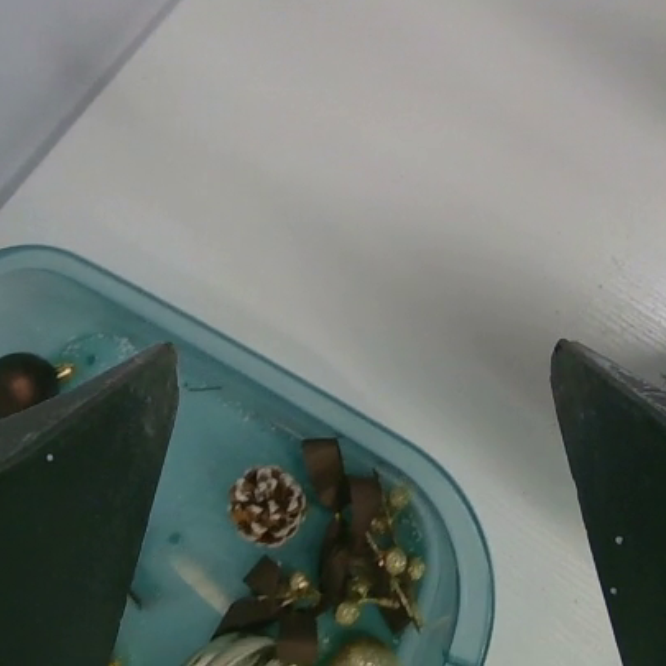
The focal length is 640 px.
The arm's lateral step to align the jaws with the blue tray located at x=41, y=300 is 206 millimetres left.
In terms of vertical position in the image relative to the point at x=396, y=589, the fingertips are further up.
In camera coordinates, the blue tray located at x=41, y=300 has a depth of 405 millimetres.
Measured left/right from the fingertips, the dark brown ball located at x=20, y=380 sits 220 millimetres left.
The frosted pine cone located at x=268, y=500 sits 363 millimetres from the camera.
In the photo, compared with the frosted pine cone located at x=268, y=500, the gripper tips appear higher.
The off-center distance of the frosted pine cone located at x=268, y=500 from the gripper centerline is 56 millimetres left.
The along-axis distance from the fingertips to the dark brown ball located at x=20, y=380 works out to 127 millimetres.
